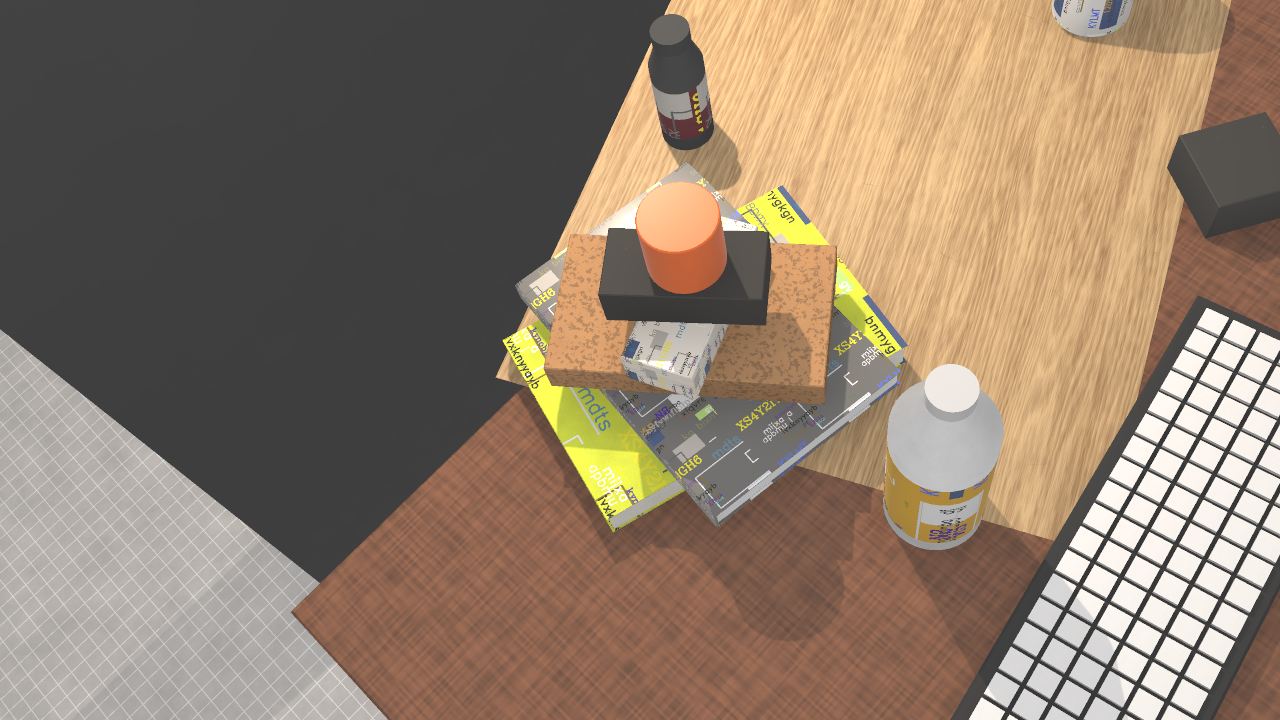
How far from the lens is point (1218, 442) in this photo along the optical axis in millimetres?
832

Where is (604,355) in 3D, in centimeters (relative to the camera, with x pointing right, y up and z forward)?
(-2.5, 0.3, 86.5)

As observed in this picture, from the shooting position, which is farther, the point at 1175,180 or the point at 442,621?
the point at 1175,180

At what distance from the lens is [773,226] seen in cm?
94.9

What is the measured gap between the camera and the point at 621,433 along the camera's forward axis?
88.9cm

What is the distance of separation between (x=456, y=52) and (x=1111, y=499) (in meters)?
0.684

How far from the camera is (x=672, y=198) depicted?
2.536ft

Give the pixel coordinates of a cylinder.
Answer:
[681,237]

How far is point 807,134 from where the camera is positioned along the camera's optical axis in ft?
3.331

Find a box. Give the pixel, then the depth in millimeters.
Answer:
(1229, 174), 894 millimeters

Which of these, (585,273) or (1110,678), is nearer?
(1110,678)

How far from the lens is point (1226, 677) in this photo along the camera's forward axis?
2.517 feet

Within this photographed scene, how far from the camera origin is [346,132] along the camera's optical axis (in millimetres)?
1099

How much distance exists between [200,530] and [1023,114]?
51.75 inches

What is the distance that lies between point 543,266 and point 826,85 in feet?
0.957

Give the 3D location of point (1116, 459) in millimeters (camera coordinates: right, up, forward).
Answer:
(320, -67, 840)

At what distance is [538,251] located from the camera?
144.3cm

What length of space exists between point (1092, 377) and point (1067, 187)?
6.38 inches

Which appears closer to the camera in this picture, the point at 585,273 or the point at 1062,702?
the point at 1062,702
